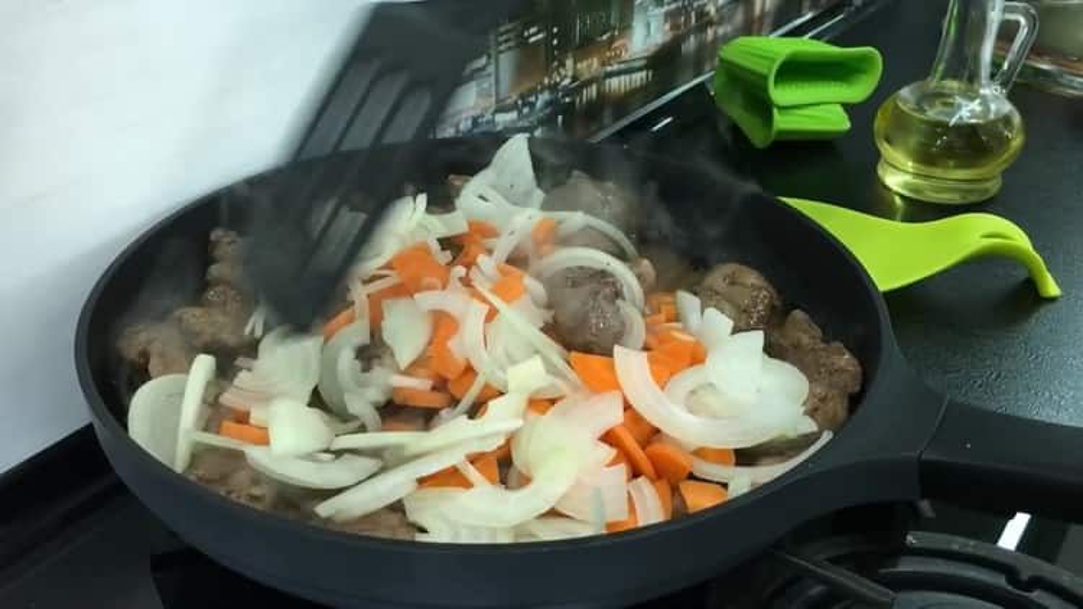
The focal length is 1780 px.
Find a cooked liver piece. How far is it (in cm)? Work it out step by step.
Pixel: (586, 309)
Edge pixels: (568, 269), (605, 354)
Span in pixels = sqrt((605 - 568)^2 + (354 - 269)^2) = 93 px
Physical span: about 3.8 cm
Distance = focal length * physical span / span in pixels = 1780 * 3.8 / 93 = 72.7 cm
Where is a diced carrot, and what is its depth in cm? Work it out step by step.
Pixel: (459, 478)
Edge pixels: (418, 484), (498, 466)
Span in pixels = sqrt((498 - 418)^2 + (484 - 466)^2) = 82 px
Physical span: about 3.1 cm
Distance = focal length * physical span / span in pixels = 1780 * 3.1 / 82 = 67.3 cm
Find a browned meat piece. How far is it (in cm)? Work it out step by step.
Pixel: (818, 367)
Edge pixels: (786, 318), (846, 416)
Span in pixels = sqrt((846 - 786)^2 + (416 - 318)^2) = 115 px
Physical span: about 4.7 cm
Distance = focal length * physical span / span in pixels = 1780 * 4.7 / 115 = 72.7 cm
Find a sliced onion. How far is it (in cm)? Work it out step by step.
Pixel: (394, 482)
Edge pixels: (321, 517), (493, 439)
Span in pixels = sqrt((493 - 321)^2 + (517 - 439)^2) = 189 px
Physical span: about 6.9 cm
Distance = focal length * physical span / span in pixels = 1780 * 6.9 / 189 = 65.0 cm
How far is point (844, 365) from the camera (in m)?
0.716
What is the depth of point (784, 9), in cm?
115.7
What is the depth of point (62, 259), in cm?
71.6
